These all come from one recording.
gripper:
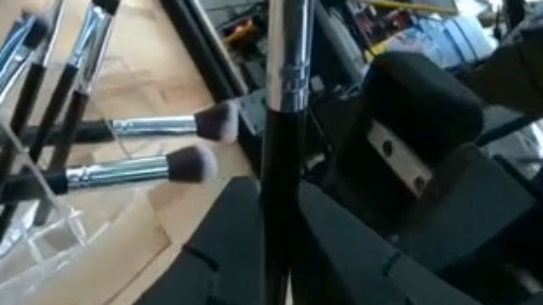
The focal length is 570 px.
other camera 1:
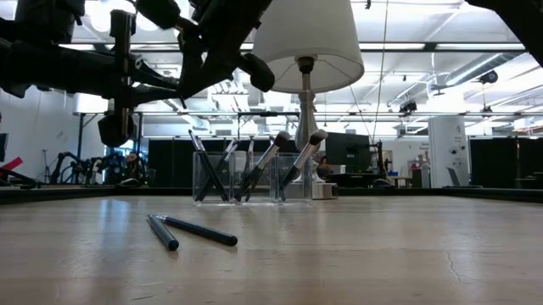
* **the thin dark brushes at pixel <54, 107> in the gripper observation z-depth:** 252 millimeters
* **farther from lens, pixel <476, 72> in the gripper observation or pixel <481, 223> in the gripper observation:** Pixel <476, 72> in the gripper observation
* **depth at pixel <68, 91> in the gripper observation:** 258 millimeters
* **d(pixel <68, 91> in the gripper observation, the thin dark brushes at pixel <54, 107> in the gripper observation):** 11 millimeters
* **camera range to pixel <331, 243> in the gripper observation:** 81 millimeters
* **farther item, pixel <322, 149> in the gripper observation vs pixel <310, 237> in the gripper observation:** Pixel <322, 149> in the gripper observation
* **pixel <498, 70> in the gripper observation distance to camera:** 510 millimeters
